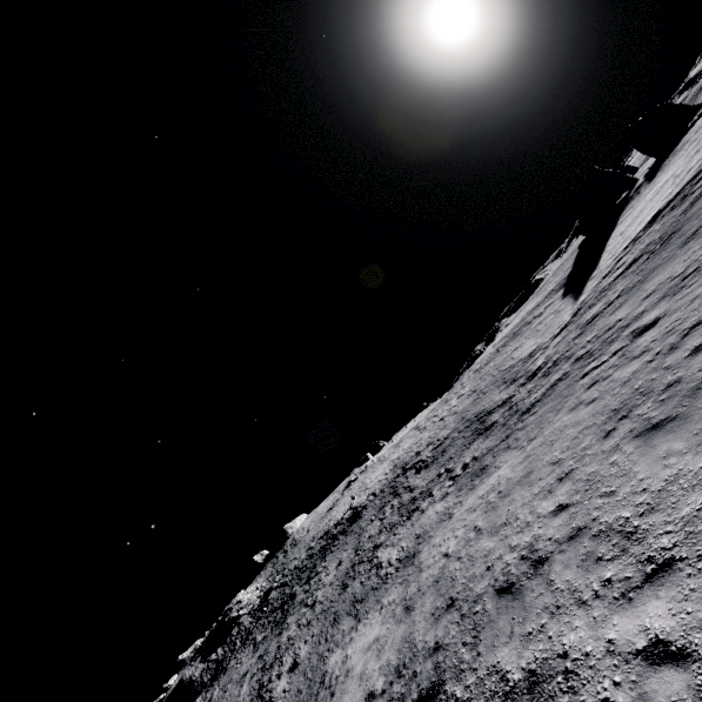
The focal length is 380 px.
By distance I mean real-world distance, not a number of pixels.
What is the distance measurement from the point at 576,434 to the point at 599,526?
3781 millimetres

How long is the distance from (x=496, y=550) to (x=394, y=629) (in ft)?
17.1

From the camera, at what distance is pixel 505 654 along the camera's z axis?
6.11m

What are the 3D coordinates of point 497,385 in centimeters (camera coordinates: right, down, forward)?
(1050, 243, 2680)

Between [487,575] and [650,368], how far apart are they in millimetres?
5935

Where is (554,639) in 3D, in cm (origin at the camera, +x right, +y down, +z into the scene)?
(288, 406, 537)

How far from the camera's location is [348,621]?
17.7 meters

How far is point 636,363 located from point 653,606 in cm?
665

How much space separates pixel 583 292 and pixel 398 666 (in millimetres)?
23013

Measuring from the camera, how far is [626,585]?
4905 millimetres

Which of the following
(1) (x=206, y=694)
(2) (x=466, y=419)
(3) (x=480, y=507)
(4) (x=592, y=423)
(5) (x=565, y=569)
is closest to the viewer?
(5) (x=565, y=569)

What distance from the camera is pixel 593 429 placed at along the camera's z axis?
8961 millimetres

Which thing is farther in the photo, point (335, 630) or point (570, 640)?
point (335, 630)

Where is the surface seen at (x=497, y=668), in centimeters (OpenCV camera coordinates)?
(233, 501, 602)

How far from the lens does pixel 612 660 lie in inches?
169

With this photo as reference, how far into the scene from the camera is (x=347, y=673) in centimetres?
1307

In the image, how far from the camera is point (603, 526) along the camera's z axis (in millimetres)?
6174

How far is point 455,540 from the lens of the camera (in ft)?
40.0

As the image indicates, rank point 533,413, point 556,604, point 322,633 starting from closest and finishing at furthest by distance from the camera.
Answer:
point 556,604
point 533,413
point 322,633

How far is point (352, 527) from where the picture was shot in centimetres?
3349

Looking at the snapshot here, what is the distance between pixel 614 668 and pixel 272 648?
2955 cm

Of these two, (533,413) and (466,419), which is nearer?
(533,413)

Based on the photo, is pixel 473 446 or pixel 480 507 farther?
pixel 473 446
